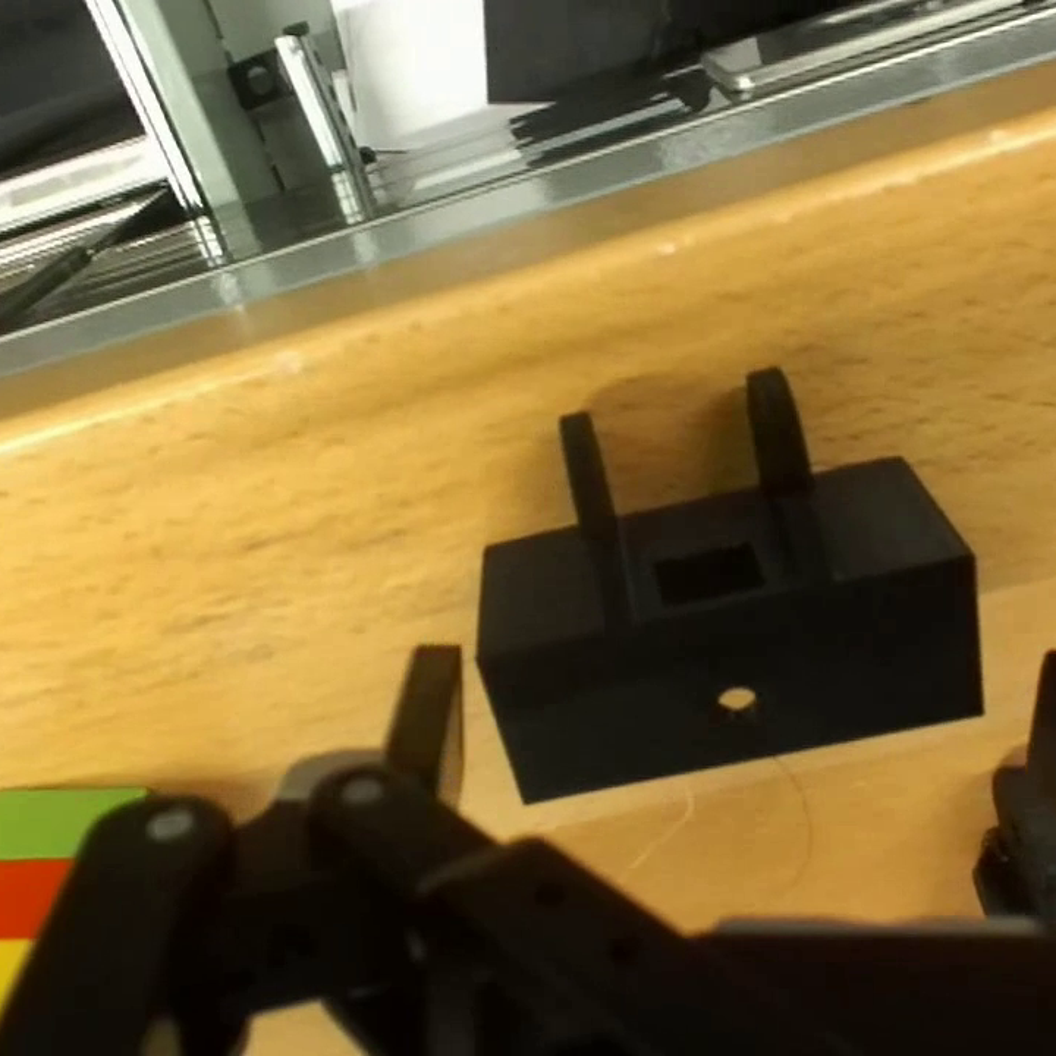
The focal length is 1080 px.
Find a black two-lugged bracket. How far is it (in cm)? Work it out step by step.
Location: (729, 632)
Edges: (478, 621), (953, 526)
Span in the image = √((953 - 478)² + (621 - 526)²) = 484 px
Physical span ≈ 7.2 cm
Depth = focal length · physical span / span in the image = 1080 · 7.2 / 484 = 16.1 cm
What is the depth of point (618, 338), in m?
0.177
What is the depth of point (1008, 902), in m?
0.219
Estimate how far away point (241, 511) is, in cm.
19.1
